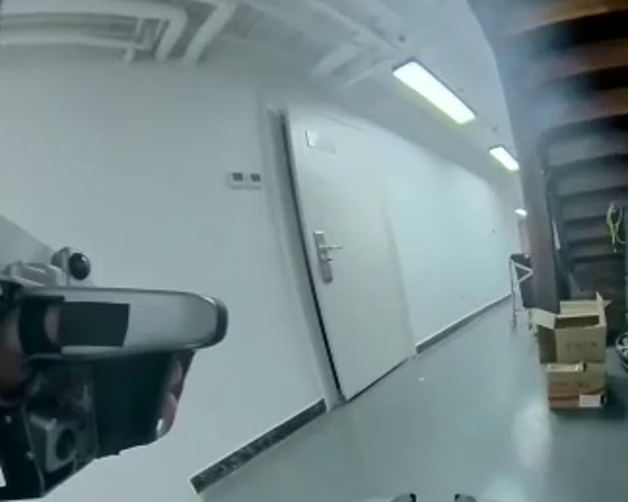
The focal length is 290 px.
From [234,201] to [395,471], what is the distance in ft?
5.28

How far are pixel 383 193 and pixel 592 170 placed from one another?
5.413ft

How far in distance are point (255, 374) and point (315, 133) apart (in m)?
1.65

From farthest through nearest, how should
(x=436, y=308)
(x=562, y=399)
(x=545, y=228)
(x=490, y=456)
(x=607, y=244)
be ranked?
(x=436, y=308), (x=607, y=244), (x=545, y=228), (x=562, y=399), (x=490, y=456)

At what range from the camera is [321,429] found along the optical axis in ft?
4.96

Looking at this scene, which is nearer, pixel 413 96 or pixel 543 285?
pixel 543 285

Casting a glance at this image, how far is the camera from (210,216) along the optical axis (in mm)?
1695

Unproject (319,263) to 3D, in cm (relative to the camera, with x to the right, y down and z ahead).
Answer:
(3.6, 8.0, 199.9)

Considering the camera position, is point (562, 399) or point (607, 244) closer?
point (562, 399)

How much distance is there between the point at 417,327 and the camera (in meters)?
2.55

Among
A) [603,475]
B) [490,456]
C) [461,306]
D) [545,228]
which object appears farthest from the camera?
[461,306]

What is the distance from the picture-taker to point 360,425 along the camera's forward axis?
1.43 metres

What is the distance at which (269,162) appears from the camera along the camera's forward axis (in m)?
1.99

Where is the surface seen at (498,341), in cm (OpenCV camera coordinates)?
(167.7, 77.1, 224.7)

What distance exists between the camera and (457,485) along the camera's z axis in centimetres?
69.9

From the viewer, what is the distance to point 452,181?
3.57 metres

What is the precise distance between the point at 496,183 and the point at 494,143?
1.06 m

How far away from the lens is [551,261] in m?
1.47

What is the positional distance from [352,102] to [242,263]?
175.1 centimetres

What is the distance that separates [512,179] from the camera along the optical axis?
217.05 inches

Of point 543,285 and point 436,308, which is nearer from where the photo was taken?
point 543,285

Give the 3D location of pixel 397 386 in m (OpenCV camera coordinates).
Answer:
(0.548, 0.938, 1.860)

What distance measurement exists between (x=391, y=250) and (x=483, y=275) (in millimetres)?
2132
